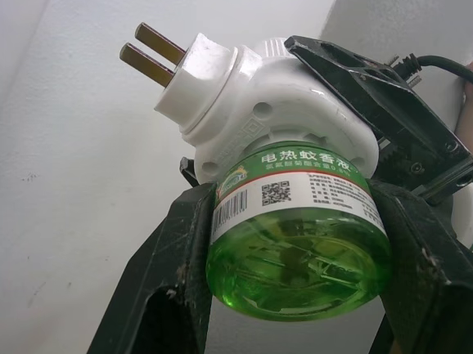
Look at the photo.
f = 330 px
camera range to the green bottle (centimeters): 6
the green bottle grip opening (centimeters): 4
